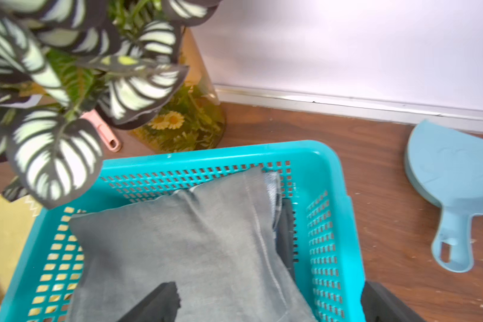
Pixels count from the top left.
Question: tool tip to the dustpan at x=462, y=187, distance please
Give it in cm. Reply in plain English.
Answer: Something like 34.0 cm.

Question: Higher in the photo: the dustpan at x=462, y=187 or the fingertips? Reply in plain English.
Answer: In the photo, the dustpan at x=462, y=187 appears higher than the fingertips.

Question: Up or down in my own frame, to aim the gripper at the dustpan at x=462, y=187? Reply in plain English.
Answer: Move down.

